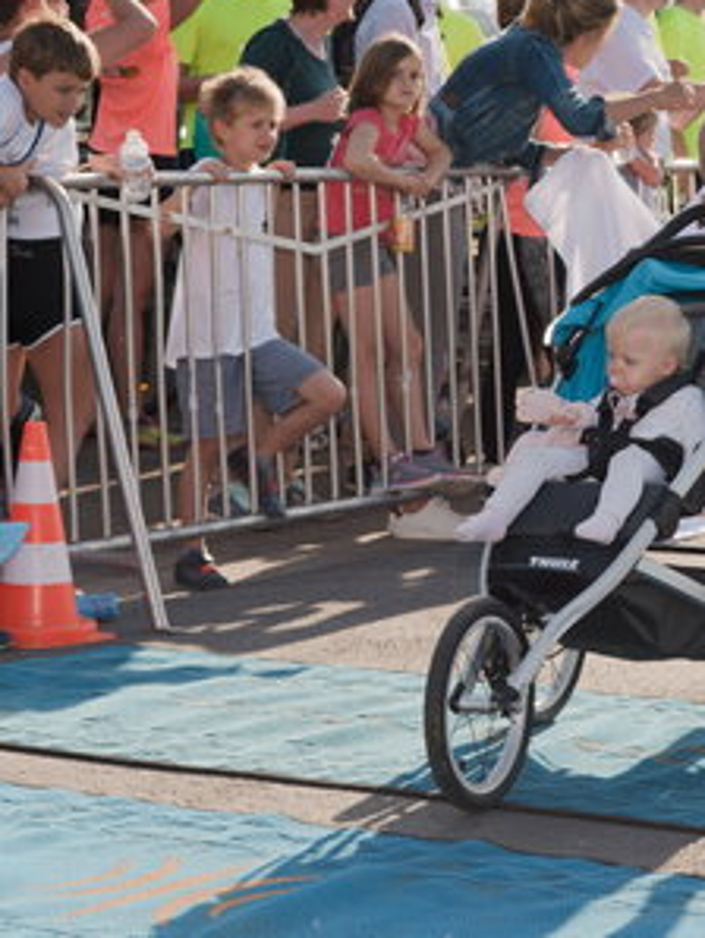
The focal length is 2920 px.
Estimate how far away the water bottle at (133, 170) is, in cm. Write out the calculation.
Endpoints: (133, 129), (137, 202)
Physical size ≈ 23.5 cm
Apparent size = √((137 − 133)² + (202 − 129)²) = 73 px
Depth = focal length × physical size / apparent size = 2920 × 23.5 / 73 = 940.0 cm
